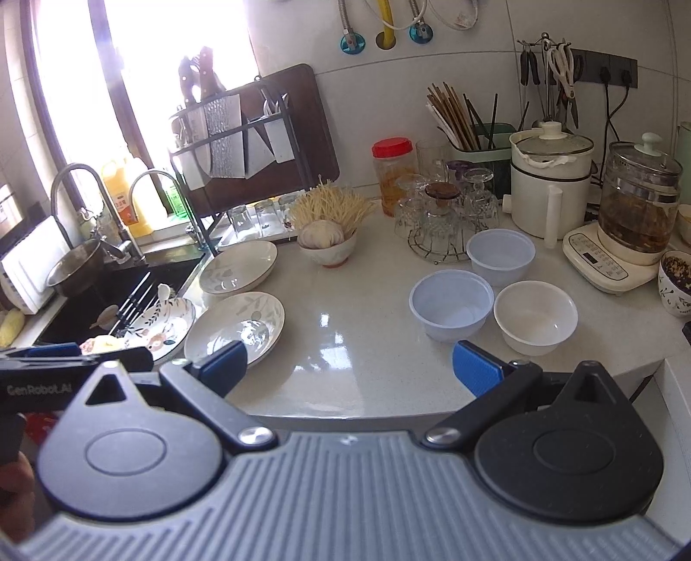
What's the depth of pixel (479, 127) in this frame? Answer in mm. Its depth is about 633 millimeters.
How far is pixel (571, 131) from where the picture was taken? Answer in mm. Looks like 565 millimeters.
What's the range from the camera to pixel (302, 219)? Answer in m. That's 0.612 meters.
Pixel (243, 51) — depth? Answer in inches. 24.6 inches.
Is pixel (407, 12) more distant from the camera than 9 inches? Yes.
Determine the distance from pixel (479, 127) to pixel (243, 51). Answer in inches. About 23.5 inches, straight-line.
